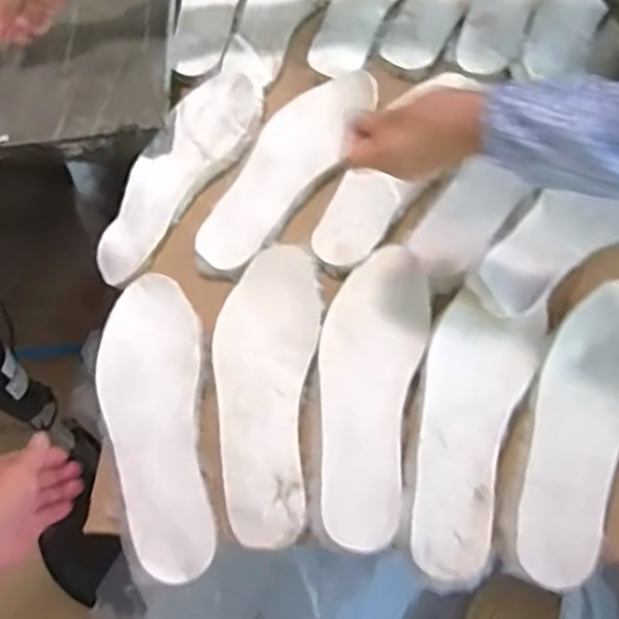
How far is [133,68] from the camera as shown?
0.801m

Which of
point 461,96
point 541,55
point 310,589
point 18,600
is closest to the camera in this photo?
point 461,96

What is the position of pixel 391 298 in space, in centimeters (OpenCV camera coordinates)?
(7.8, -1.0, 66.7)

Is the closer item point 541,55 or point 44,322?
point 541,55

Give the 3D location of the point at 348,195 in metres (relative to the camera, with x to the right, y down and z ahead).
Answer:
(0.040, -0.117, 0.730)

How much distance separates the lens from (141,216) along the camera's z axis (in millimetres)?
754

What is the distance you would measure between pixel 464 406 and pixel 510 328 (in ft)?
0.284

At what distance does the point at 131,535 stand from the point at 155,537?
2.0 cm

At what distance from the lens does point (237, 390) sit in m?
0.631

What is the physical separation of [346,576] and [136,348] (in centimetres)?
56.5

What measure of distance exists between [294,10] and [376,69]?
0.140 meters

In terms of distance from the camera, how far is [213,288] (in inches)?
28.17

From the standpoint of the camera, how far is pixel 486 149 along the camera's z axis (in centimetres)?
52.3

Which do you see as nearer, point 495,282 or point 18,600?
point 495,282

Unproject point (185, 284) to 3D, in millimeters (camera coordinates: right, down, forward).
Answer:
(-126, -25, 717)

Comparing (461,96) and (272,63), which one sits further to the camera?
(272,63)

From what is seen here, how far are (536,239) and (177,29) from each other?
506 millimetres

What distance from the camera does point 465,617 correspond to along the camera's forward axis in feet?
3.796

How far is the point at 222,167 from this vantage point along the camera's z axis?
0.770 metres

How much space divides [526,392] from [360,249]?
210 mm

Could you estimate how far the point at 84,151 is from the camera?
77.9 centimetres

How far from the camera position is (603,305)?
636 mm

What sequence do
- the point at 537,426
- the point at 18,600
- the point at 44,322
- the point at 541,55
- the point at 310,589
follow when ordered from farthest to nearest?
the point at 44,322
the point at 18,600
the point at 310,589
the point at 541,55
the point at 537,426
